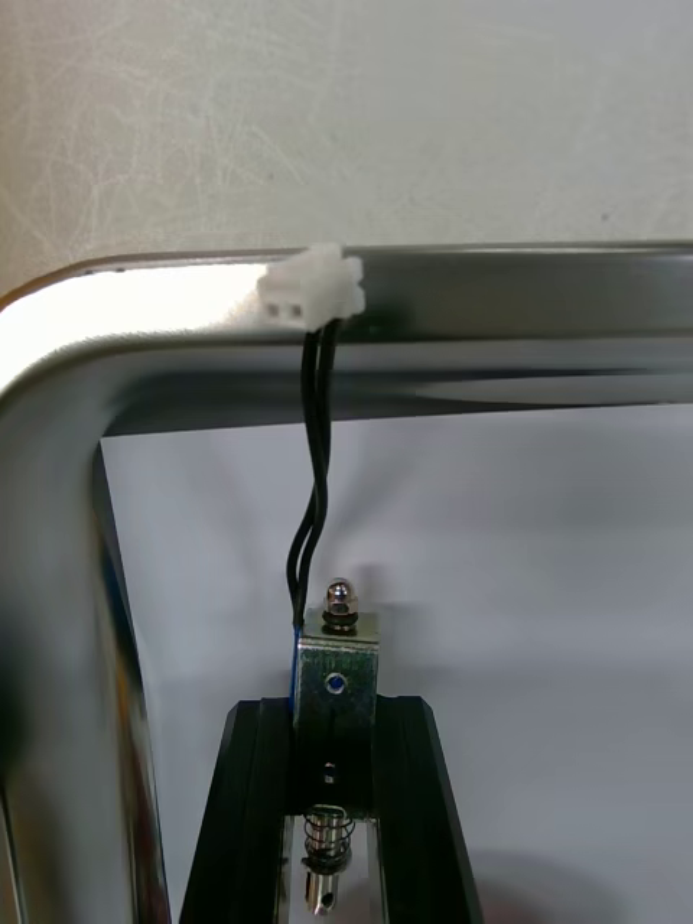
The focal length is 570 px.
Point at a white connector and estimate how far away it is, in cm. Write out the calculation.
Position in the image: (315, 289)
Endpoints: (259, 309), (362, 271)
Size in pixels = sqrt((362 - 259)**2 + (309 - 271)**2) = 110 px
Actual size ~ 1.4 cm
Depth = focal length * actual size / size in pixels = 570 * 1.4 / 110 = 7.3 cm
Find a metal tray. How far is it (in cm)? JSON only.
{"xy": [477, 275], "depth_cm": 7.0}
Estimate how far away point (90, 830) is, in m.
0.103
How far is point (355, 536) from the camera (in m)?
0.106
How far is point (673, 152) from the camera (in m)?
0.098
